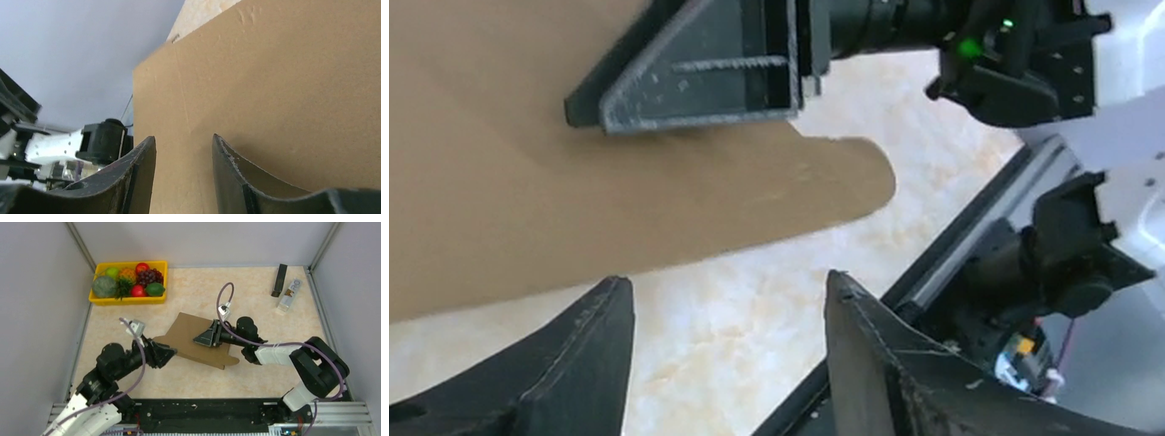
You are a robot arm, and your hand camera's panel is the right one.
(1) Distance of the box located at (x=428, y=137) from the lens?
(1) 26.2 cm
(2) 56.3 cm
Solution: 1
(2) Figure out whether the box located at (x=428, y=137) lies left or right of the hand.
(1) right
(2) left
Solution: 2
